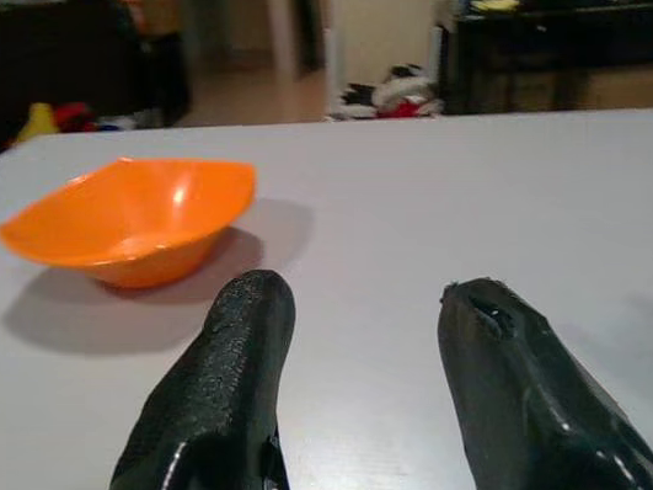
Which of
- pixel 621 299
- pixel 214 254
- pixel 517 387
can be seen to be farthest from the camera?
pixel 214 254

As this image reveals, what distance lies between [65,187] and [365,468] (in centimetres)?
33.1

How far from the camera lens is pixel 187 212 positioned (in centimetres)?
43.2

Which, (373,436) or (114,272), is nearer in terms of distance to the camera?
(373,436)

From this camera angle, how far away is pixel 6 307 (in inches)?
14.33

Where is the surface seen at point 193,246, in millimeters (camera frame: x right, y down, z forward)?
(-89, 1, 336)

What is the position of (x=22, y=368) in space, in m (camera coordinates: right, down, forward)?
(-0.187, 0.076, 0.306)

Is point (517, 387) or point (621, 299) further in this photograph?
point (621, 299)

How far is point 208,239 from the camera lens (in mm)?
339

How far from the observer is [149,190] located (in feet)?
1.435

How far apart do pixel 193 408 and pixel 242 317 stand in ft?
0.057

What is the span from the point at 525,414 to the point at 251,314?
1.60 inches

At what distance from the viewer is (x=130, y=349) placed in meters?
0.314

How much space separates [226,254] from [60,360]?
5.59 inches

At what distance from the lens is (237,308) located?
0.077 metres

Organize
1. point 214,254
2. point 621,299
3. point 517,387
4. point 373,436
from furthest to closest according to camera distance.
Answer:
1. point 214,254
2. point 621,299
3. point 373,436
4. point 517,387

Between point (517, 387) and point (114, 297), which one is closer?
point (517, 387)

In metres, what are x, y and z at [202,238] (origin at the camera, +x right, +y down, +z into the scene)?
(-0.082, -0.004, 0.330)

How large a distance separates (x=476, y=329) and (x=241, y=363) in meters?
0.038

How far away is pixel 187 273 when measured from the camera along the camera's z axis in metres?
0.380

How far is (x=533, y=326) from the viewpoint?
0.233 feet

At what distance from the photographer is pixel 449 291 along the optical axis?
9.8cm
